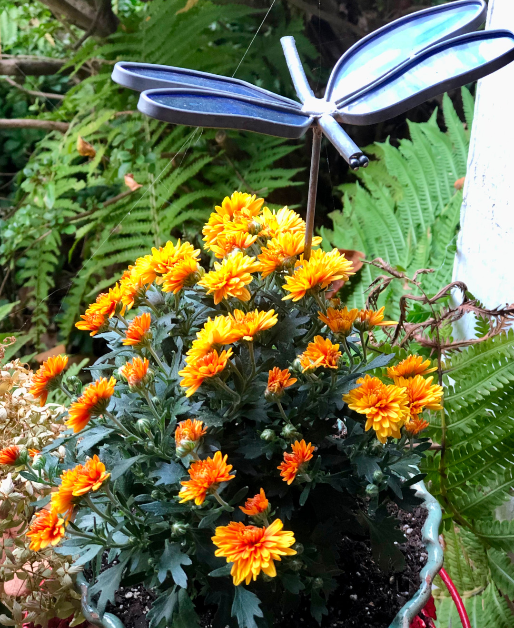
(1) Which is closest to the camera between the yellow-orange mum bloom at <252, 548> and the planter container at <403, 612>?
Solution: yellow-orange mum bloom
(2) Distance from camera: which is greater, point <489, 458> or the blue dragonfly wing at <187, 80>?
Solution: point <489, 458>
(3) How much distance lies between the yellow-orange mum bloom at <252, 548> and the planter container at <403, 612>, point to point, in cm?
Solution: 18.7
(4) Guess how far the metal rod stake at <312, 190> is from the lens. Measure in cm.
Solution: 69.6
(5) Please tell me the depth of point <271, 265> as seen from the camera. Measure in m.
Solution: 0.685
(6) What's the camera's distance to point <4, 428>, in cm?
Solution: 87.0
